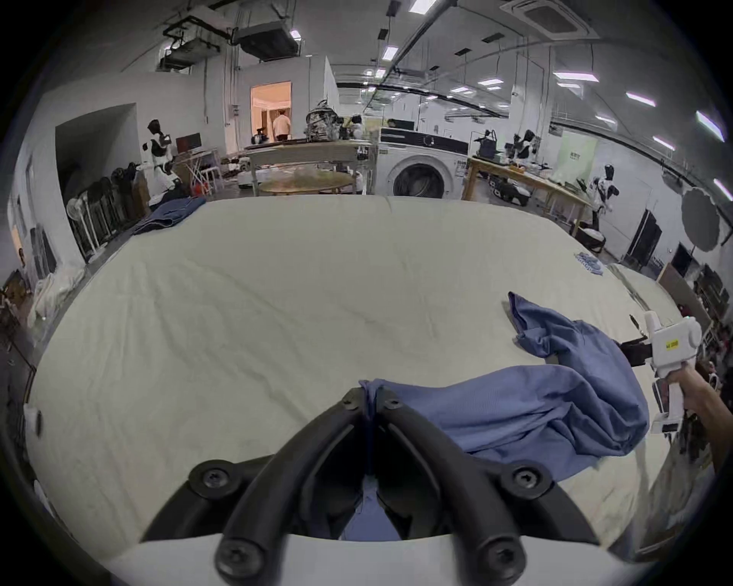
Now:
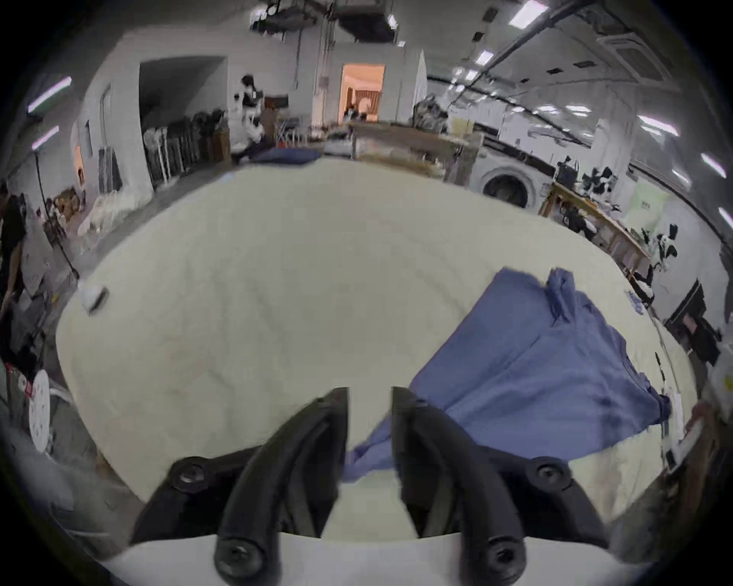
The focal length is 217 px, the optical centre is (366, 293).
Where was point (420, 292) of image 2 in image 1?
[227, 381]
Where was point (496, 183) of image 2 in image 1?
[408, 176]
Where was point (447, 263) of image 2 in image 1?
[273, 326]
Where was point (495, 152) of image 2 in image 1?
[397, 144]
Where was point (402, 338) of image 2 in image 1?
[204, 445]
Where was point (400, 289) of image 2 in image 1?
[207, 382]
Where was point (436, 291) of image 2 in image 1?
[246, 375]
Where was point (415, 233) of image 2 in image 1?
[245, 291]
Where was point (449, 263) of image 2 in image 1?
[276, 325]
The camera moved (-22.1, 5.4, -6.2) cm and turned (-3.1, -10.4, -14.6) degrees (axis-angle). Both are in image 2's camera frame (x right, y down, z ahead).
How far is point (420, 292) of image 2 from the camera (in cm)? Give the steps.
In image 1: (227, 381)
Lens distortion: too large to triangulate
Depth by eye: about 30.6 cm
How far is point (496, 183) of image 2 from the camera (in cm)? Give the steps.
In image 1: (408, 176)
Lens distortion: too large to triangulate
Depth by eye: about 116.2 cm
